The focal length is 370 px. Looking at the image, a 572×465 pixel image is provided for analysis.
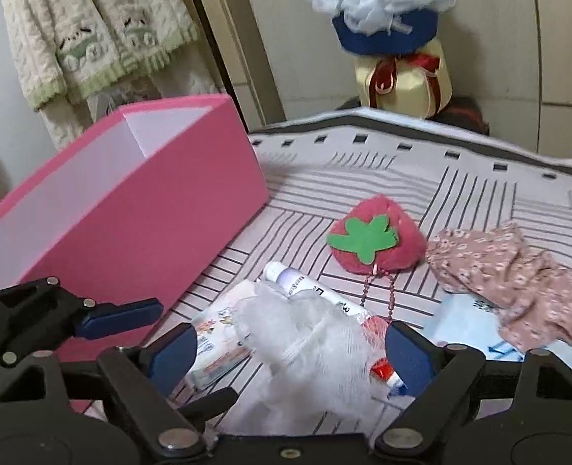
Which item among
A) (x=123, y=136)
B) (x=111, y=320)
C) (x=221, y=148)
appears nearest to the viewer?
(x=111, y=320)

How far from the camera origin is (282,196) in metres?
0.378

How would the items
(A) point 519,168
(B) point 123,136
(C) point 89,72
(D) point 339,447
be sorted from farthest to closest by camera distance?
(C) point 89,72, (B) point 123,136, (A) point 519,168, (D) point 339,447

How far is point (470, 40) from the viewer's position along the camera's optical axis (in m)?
0.713

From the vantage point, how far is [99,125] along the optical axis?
0.411 meters

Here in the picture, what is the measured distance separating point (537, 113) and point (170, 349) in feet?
3.125

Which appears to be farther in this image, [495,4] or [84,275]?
[495,4]

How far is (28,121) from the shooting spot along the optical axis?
1.310 meters

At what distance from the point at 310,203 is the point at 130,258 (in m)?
0.174

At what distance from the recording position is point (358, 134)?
43.9 cm

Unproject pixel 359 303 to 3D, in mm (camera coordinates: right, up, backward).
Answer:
(50, -48, -251)

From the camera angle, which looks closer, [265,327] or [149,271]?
[265,327]

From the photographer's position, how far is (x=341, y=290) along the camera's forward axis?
26.5 centimetres

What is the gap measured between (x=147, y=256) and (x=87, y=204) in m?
0.209

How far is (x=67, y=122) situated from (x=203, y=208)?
0.919 m

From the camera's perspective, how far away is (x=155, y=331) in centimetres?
28.8

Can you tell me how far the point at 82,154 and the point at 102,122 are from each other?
0.046 m

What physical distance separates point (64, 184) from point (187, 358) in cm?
36.4

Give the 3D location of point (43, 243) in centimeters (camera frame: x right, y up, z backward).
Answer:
(-28.2, -1.0, -37.8)

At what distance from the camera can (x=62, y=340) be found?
0.172m

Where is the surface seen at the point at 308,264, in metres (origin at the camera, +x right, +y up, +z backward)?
(0.018, -0.025, -0.298)

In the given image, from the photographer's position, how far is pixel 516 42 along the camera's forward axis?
25.84 inches
